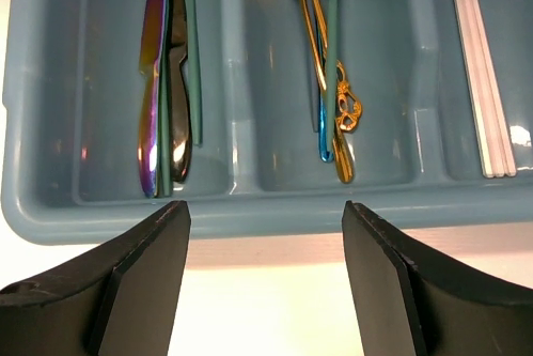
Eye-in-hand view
**What lateral offset separates the slanted white chopstick at column 498, row 164 from the gripper's fingertips?
a: 0.169m to the right
b: 0.169m to the left**
a

**From the tips of the fingers, how far forward along the approach axis is the slanted white chopstick at column 498, row 164?
a: 0.042m
b: 0.068m
c: 0.026m
d: 0.111m**
d

